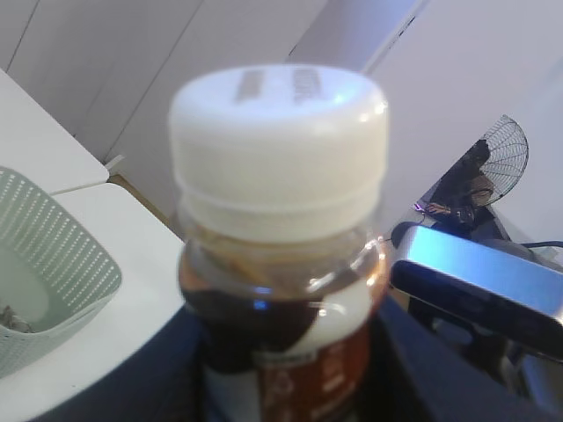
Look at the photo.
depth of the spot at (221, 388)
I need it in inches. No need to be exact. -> That's 3 in.
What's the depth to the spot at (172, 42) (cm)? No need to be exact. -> It's 158 cm away.
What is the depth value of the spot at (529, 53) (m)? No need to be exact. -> The depth is 1.20 m.
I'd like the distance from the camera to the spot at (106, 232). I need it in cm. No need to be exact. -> It's roughly 66 cm from the lens.
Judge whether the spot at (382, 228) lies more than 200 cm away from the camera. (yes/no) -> no
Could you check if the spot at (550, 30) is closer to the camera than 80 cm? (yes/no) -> no
